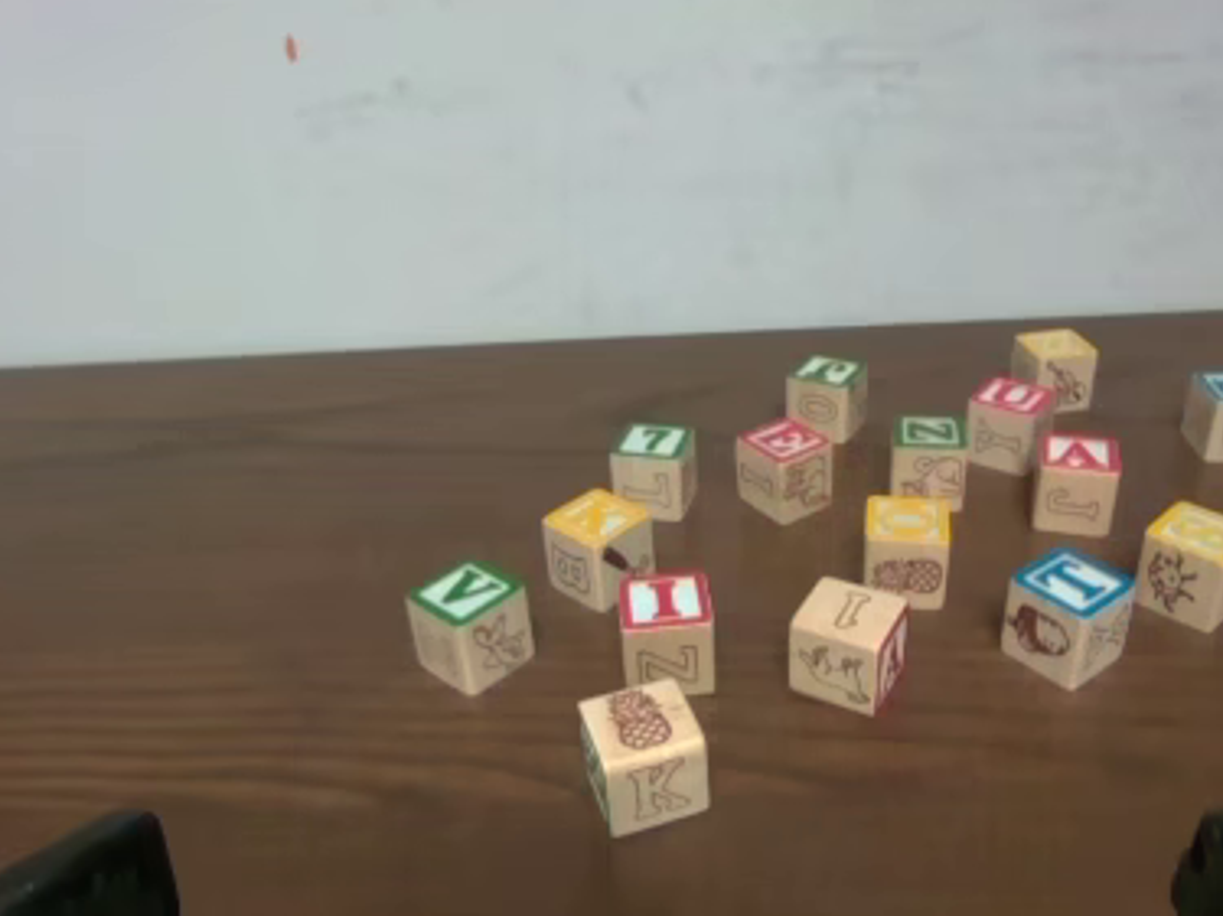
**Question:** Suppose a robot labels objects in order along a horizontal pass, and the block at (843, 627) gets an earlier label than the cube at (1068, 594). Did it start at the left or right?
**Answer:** left

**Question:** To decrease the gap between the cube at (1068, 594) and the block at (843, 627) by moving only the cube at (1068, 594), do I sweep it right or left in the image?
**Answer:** left

